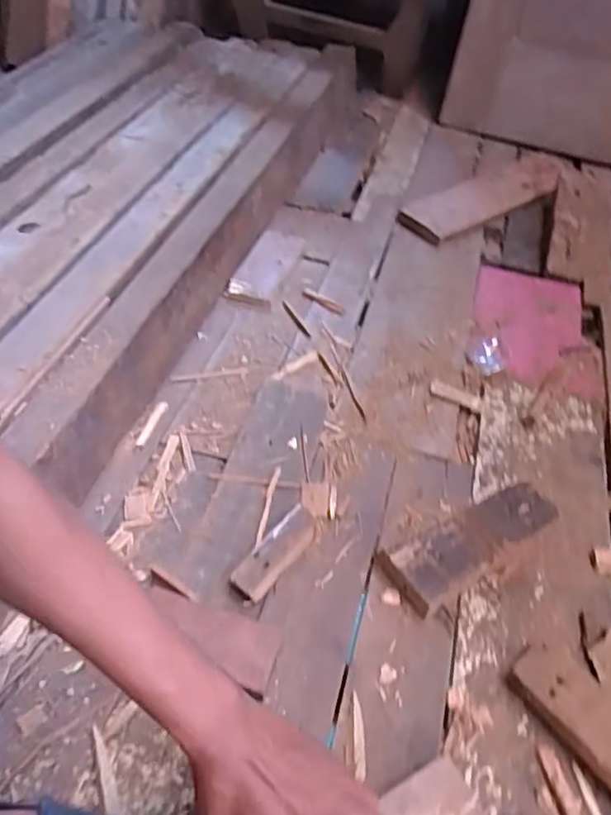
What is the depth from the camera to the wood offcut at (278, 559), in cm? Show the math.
Opposite edges: (310, 512), (239, 592)
True size parallel to the image plane ≈ 12.4 cm
Size in the image = √((310 - 239)² + (592 - 512)²) = 107 px
Focal length ≈ 610 px
Depth = focal length × true size / size in the image = 610 × 12.4 / 107 = 70.7 cm
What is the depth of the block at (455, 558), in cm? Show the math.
Opposite edges: (394, 589), (539, 492)
True size parallel to the image plane ≈ 20.7 cm
Size in the image = √((539 - 394)² + (589 - 492)²) = 174 px
Depth = focal length × true size / size in the image = 610 × 20.7 / 174 = 72.6 cm
